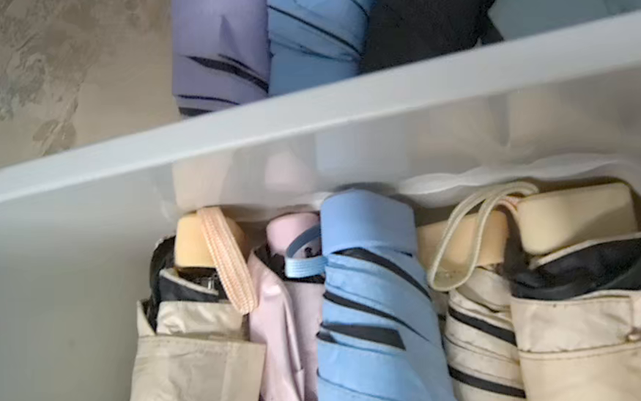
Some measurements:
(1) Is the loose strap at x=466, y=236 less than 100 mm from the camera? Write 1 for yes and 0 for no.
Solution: 0
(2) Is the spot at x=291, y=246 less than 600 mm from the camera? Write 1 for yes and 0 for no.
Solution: 1
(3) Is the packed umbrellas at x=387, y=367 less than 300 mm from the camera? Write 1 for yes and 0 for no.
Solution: 1
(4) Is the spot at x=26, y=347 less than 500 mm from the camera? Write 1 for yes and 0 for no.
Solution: 1
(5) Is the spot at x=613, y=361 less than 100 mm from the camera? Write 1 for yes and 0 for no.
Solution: 0
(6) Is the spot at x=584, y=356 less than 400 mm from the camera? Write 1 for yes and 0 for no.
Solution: 1
